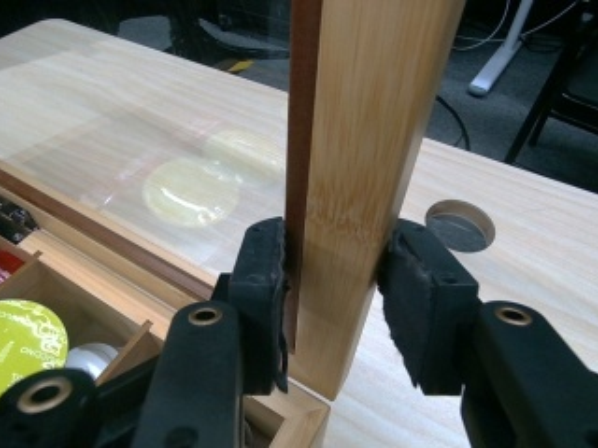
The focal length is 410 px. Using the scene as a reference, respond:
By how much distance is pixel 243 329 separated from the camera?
72 millimetres

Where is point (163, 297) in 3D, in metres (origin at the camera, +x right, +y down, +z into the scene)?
(-0.057, 0.031, 0.171)

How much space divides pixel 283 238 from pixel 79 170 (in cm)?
30.5

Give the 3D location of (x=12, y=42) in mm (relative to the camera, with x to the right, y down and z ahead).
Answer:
(-334, -212, 467)

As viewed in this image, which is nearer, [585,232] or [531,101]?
[585,232]

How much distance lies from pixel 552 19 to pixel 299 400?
6.456 feet

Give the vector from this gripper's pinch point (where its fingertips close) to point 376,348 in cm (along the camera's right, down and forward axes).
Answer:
(3.7, 6.4, 12.5)

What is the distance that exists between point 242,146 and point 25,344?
0.760ft

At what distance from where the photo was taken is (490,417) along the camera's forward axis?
6.6cm

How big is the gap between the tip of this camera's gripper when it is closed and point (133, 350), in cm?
10.0

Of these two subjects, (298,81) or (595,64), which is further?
(595,64)

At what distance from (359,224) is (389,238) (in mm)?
12

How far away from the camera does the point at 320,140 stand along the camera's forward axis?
72 mm

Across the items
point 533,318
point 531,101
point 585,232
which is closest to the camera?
point 533,318

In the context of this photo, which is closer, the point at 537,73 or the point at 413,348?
the point at 413,348

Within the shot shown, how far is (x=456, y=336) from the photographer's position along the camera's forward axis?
0.243 ft

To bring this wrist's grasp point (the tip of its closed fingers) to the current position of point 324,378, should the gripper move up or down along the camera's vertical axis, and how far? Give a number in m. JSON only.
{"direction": "down", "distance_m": 0.042}

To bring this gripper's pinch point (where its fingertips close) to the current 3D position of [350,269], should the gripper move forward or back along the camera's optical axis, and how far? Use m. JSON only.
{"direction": "back", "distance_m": 0.025}

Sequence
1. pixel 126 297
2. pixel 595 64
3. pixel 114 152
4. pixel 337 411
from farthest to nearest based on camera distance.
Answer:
1. pixel 595 64
2. pixel 114 152
3. pixel 337 411
4. pixel 126 297

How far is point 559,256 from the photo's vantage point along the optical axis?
28.0 cm

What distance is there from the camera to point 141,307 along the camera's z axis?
0.560 feet

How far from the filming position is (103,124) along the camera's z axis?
14.65 inches

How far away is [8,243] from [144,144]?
173 mm

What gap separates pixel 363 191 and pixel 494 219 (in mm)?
263

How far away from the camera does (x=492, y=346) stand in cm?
6.3

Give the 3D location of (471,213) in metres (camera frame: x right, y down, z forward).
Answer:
(0.132, -0.008, 0.309)

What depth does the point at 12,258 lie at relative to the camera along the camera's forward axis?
215 millimetres
